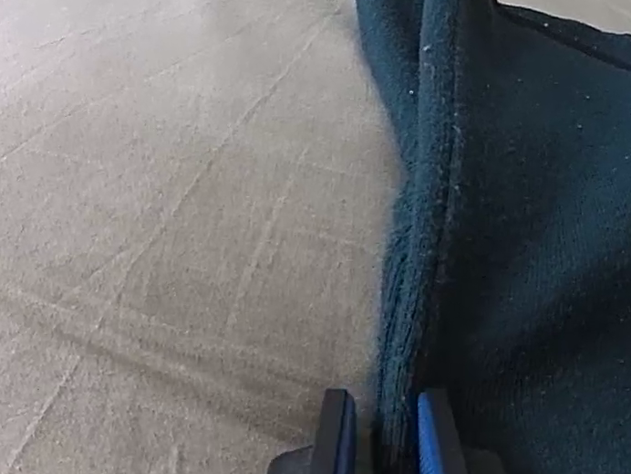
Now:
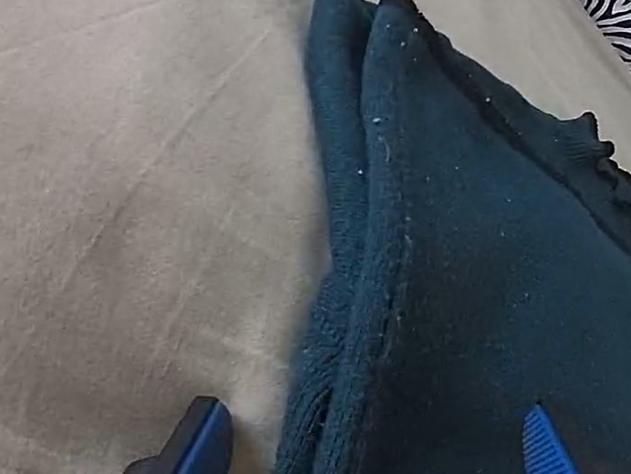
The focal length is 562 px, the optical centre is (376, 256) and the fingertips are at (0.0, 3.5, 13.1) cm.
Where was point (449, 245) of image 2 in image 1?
[514, 136]
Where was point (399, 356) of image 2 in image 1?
[470, 222]
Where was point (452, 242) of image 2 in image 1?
[517, 134]
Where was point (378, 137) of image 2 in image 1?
[426, 63]
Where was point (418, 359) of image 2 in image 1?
[496, 226]
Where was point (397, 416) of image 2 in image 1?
[479, 272]
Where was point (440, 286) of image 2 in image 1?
[507, 166]
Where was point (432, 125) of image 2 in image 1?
[488, 49]
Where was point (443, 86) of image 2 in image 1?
[498, 19]
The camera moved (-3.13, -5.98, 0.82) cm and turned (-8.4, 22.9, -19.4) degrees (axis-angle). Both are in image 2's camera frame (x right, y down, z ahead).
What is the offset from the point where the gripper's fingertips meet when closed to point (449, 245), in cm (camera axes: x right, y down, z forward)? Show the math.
Same point in image 1: (514, 136)
Lens distortion: small
With the camera's turn undone = (514, 136) rotated by (8.4, -22.9, 19.4) degrees = (337, 68)
Parallax in y = 68 - 245 = -177 px
Pixels from centre = 68 - 256 = -188 px
Depth = (focal length × move down - pixels from centre × move ahead) / parallax = (562 × (-5.98) - (-188) × 0.82) / (-177) = (-3360.76 - (-154.16)) / (-177) = -3206.6 / (-177) = 18.1 cm
Right of the camera = (x - centre x) × depth / focal length = (449 - 376) × 18.1 / 562 = 2.4 cm
Down from the camera = (y - centre y) × depth / focal length = (245 - 256) × 18.1 / 562 = -0.4 cm
Offset = (right, down, depth) - fingertips = (2.4, -0.4, 18.1) - (0.0, 3.5, 13.1) = (2.4, -3.9, 5.0) cm
Between the fingers? no
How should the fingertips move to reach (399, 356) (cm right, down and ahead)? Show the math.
Same point in image 1: (470, 222)
Lens distortion: small
With the camera's turn undone = (470, 222) rotated by (8.4, -22.9, 19.4) degrees = (266, 133)
Parallax in y = 133 - 356 = -223 px
Pixels from centre = 133 - 256 = -123 px
Depth = (focal length × move down - pixels from centre × move ahead) / parallax = (562 × (-5.98) - (-123) × 0.82) / (-223) = (-3360.76 - (-100.86)) / (-223) = -3259.9 / (-223) = 14.6 cm
Right of the camera = (x - centre x) × depth / focal length = (399 - 376) × 14.6 / 562 = 0.6 cm
Down from the camera = (y - centre y) × depth / focal length = (356 - 256) × 14.6 / 562 = 2.6 cm
Offset = (right, down, depth) - fingertips = (0.6, 2.6, 14.6) - (0.0, 3.5, 13.1) = (0.6, -0.9, 1.5) cm
Between the fingers? no
